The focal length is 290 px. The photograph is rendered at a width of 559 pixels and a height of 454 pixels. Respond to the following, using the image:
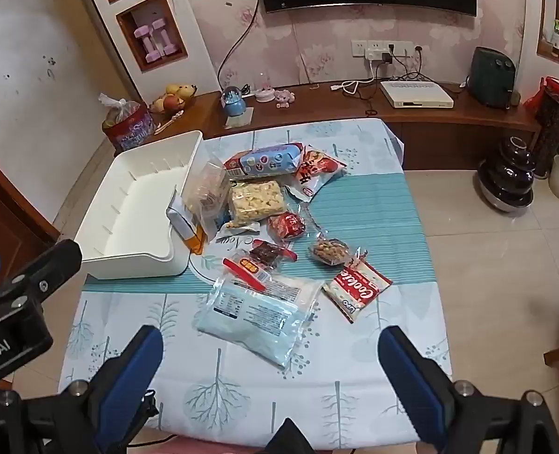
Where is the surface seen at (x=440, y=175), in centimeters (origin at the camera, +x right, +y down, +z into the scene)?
(87.2, -29.1, 135.5)

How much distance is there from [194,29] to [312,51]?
60.5 cm

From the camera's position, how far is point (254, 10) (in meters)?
1.108

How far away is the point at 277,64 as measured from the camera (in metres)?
1.355

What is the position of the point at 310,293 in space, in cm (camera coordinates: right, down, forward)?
(4.3, 9.0, 38.1)

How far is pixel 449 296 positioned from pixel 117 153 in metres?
1.605

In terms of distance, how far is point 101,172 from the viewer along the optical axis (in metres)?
2.060

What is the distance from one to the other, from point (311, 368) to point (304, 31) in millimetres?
1461

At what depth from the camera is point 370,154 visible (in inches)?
21.89

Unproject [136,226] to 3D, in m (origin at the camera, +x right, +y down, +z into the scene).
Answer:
(-0.310, -0.005, 0.563)

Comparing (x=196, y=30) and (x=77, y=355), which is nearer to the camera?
(x=77, y=355)

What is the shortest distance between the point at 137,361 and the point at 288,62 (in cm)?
157.2

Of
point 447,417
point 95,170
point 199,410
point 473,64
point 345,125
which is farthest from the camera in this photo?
point 95,170

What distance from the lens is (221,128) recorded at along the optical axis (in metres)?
1.300

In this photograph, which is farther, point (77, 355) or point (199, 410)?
point (77, 355)

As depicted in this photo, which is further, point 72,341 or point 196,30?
point 196,30

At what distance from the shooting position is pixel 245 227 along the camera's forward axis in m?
0.478

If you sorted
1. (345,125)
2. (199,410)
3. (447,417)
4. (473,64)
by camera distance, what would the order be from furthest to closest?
(473,64) > (345,125) > (199,410) > (447,417)

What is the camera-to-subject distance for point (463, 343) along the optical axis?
851mm

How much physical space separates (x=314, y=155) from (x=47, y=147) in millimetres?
2231

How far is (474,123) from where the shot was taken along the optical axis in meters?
1.085

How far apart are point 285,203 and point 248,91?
1209 mm

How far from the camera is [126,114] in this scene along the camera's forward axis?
42.85 inches
